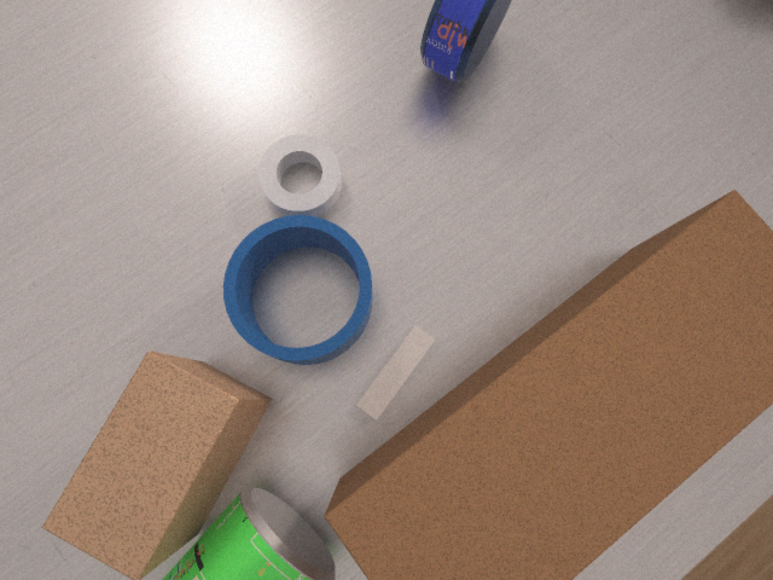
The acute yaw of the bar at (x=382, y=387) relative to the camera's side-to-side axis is 53°.
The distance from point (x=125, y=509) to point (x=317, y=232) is 7 inches.
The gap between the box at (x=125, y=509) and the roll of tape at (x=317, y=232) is 1 inch.
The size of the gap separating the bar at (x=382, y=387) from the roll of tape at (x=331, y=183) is 4 inches.
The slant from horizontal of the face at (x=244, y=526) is 36°.
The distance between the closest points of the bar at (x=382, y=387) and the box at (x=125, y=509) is 2 inches.
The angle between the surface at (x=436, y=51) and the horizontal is 80°.
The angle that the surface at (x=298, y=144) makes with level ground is 1°.
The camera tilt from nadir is 11°.
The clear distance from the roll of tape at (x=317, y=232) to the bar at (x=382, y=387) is 1 inch.
